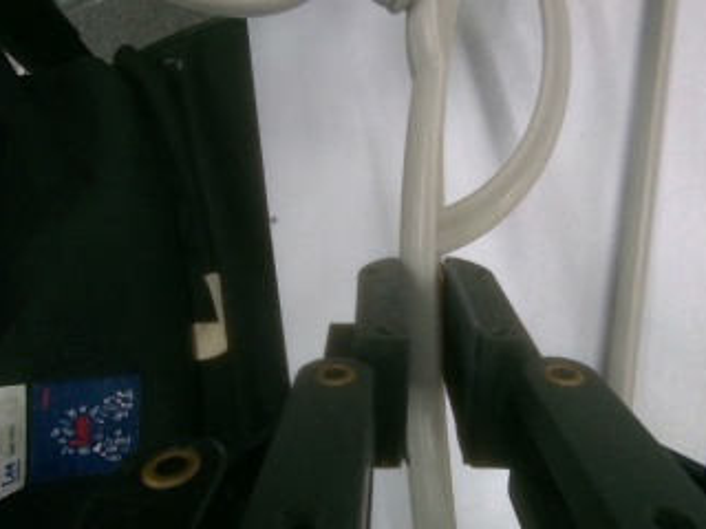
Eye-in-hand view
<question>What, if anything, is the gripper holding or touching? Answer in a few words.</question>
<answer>A pale, glossy tube-like bar</answer>
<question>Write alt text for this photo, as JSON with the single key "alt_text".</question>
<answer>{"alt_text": "Dark gripper jaws on either side of a pale tube-like bar above a white surface, with dark fabric bearing a blue label at the left."}</answer>
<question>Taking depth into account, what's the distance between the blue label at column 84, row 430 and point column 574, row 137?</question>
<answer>0.241 metres</answer>
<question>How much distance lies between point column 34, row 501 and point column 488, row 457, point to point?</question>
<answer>0.224 metres</answer>
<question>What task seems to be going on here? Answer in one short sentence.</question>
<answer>The gripper seems to be picking up or moving a pale, curved tube-like object, possibly a clothes hanger, near a dark garment.</answer>
